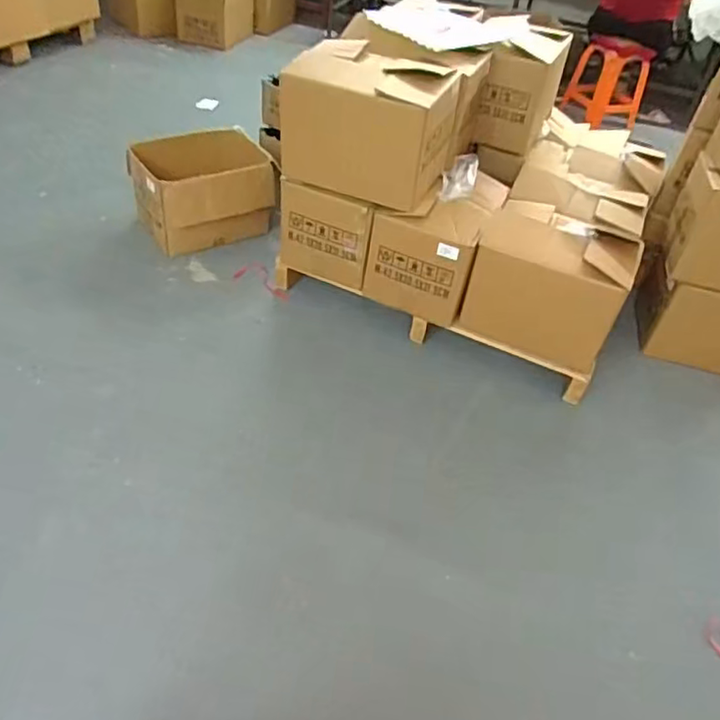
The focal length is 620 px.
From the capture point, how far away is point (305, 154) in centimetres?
182.2

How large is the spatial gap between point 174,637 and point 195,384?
0.753 m

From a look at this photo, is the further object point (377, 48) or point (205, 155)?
point (205, 155)

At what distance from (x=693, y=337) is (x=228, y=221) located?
1.694 metres

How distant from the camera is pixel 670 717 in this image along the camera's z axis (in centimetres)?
147.9

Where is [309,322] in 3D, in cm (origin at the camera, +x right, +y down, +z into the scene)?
(-16.9, -12.4, 207.4)

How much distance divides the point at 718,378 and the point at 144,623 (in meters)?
2.044

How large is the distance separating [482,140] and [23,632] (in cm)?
207.9

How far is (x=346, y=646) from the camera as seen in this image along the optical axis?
2000 mm

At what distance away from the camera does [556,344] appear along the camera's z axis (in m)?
1.920

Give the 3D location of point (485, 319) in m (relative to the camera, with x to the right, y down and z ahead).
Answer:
(0.396, -0.128, 1.957)

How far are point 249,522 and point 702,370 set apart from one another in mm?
1656

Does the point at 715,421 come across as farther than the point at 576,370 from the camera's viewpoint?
Yes

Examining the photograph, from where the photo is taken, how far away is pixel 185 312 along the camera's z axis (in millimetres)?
2112

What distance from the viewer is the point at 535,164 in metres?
2.190

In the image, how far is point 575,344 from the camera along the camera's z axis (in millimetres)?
1885

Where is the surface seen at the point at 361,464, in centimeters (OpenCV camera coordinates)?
(0.4, 35.7, 211.6)

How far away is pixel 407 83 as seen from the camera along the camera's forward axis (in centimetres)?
169.1

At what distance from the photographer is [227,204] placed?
2272 mm

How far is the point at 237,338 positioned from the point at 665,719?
158.4cm

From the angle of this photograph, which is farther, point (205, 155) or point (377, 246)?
point (205, 155)
